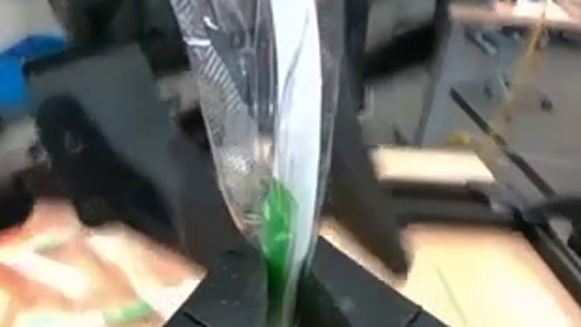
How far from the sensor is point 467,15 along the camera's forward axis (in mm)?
2142

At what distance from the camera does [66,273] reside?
1.654ft

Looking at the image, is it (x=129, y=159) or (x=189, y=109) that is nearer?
(x=129, y=159)

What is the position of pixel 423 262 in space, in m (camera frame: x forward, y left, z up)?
(0.602, -0.125, -0.095)

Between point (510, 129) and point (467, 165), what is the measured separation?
2.657 metres

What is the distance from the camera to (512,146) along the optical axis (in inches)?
120.78

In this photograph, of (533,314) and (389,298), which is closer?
(389,298)

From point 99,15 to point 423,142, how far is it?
277.6cm

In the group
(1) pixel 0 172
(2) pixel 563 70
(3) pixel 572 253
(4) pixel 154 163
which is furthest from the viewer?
(2) pixel 563 70

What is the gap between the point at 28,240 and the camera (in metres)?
0.534

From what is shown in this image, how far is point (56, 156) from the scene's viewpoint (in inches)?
5.99

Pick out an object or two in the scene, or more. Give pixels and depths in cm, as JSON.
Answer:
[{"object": "green accent", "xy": [277, 225], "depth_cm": 9.7}]

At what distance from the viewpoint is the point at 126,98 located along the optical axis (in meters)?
0.150

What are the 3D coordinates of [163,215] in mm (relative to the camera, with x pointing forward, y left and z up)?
(145, 31, -13)

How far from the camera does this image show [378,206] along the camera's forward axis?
5.67 inches

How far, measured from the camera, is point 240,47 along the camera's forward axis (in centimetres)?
9.9

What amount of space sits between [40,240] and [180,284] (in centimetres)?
14.2

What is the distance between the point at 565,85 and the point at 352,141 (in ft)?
14.162
